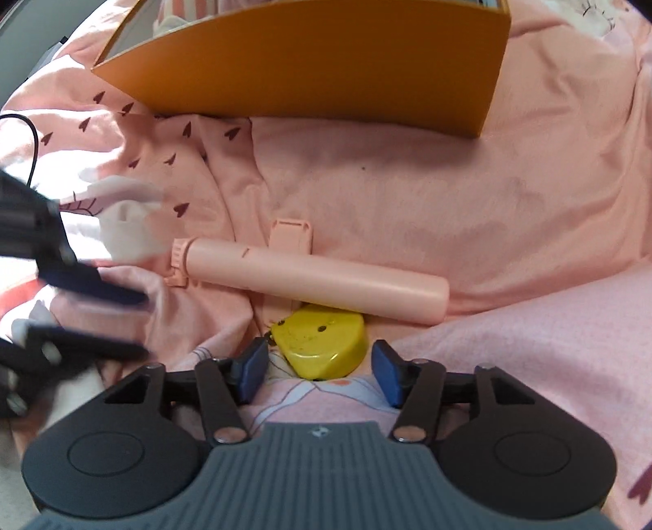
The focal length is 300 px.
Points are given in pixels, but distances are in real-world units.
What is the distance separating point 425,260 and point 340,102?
12.1cm

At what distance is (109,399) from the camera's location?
6.2cm

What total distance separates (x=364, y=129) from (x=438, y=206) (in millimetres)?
82

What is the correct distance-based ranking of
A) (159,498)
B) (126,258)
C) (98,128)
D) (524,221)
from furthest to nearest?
(98,128), (126,258), (524,221), (159,498)

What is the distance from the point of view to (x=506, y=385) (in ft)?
0.231

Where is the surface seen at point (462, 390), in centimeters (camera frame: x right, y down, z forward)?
(4.2, 3.4, 7.9)

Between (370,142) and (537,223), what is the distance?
0.400 ft

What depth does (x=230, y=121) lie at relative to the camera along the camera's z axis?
24.0cm

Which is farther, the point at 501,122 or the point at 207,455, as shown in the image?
the point at 501,122

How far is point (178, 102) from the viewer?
8.75 inches

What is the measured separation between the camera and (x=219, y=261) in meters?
0.176

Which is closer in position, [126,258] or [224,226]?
[126,258]

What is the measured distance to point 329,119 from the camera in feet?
0.695

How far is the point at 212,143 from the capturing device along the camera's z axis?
237 mm

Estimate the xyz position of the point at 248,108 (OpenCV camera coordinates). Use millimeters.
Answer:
(-59, -138, 221)

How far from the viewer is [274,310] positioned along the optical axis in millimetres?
186

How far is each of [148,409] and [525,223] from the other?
18.6 centimetres

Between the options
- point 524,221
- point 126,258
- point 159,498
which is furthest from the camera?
point 126,258

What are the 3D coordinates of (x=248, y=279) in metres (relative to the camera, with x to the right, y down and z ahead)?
(-0.041, 0.002, 0.173)

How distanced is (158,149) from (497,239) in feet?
0.907

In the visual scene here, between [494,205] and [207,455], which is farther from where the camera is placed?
[494,205]

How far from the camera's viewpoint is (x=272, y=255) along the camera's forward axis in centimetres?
17.4

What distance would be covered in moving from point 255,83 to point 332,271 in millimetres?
142
